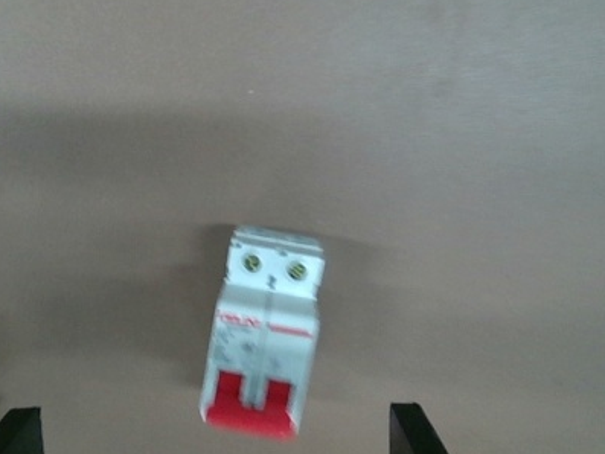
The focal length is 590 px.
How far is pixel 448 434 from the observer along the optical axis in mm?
292

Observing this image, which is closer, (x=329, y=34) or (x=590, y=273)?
(x=329, y=34)

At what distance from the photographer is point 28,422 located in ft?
0.453

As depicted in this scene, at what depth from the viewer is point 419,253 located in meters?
0.273

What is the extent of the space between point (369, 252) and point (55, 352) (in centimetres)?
15.8

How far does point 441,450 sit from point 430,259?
15.2 cm

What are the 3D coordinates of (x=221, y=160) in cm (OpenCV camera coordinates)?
(-3.6, -3.0, 26.2)

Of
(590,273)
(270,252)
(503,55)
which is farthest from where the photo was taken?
(590,273)

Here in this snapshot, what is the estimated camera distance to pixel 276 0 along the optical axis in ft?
0.813

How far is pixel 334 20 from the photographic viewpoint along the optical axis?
0.250 m

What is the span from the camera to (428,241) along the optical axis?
10.70 inches

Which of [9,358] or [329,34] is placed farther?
[9,358]

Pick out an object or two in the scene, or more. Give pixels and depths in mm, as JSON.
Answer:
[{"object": "breaker", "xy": [265, 331], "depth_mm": 213}]

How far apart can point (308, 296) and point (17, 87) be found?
15.9cm

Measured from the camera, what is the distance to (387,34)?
9.92 inches

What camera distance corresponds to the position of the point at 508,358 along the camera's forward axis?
285mm

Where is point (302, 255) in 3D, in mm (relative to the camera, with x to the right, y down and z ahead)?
(0, 11, 233)

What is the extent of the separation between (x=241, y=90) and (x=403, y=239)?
98mm
